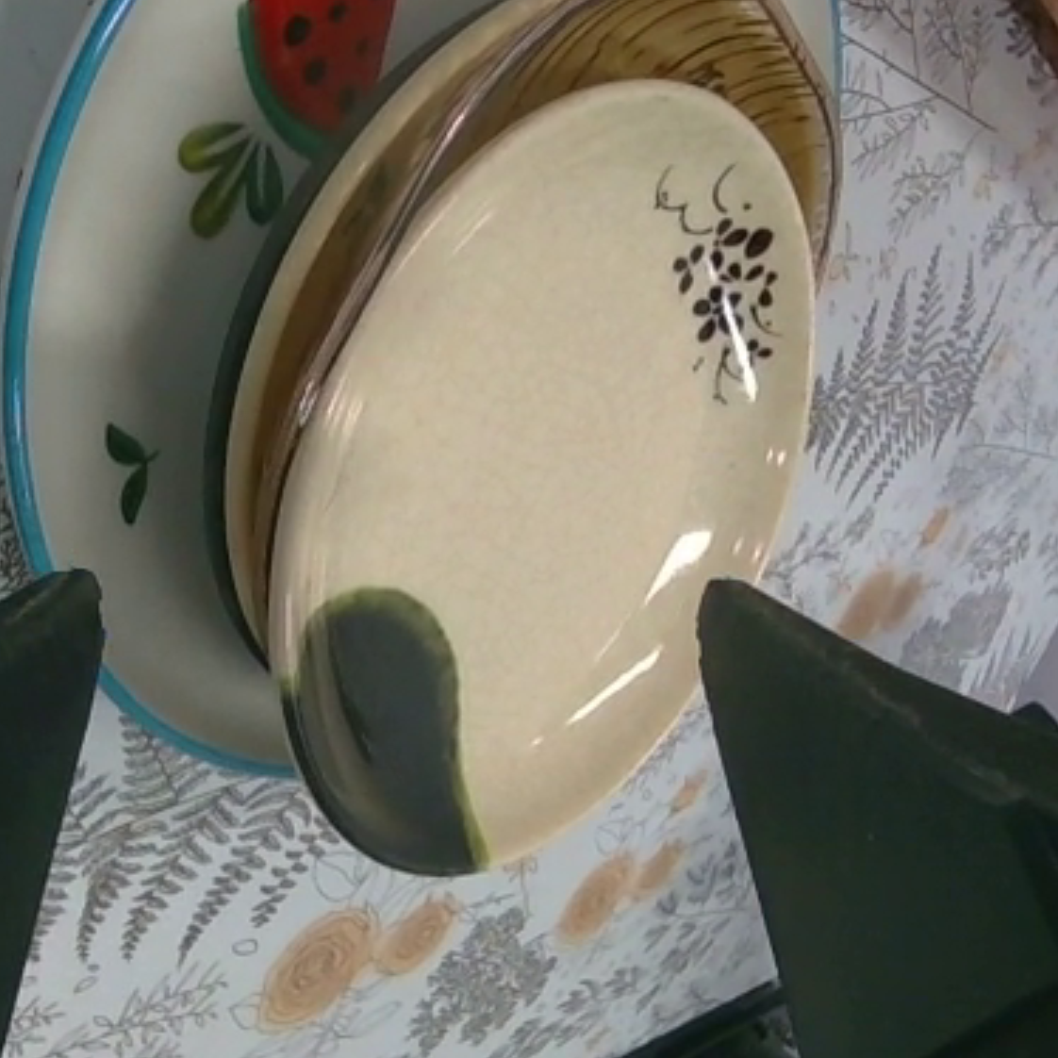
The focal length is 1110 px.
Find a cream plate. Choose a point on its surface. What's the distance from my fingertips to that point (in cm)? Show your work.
Where the fingertips would meet: pixel (397, 603), depth ≈ 14.9 cm
Cream plate: pixel (553, 437), depth ≈ 21.4 cm
Forward = object depth - fingertip depth = 21.4 - 14.9 = 6.5 cm
Right of the fingertips ≈ 2.9 cm
Down from the fingertips ≈ -2.4 cm
Straight-line distance = sqrt(forward^2 + right^2 + down^2) = sqrt(6.5^2 + 2.9^2 + (-2.4)^2) = 7.5 cm
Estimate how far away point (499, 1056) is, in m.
0.416
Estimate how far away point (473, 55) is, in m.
0.156
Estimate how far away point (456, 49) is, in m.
0.156
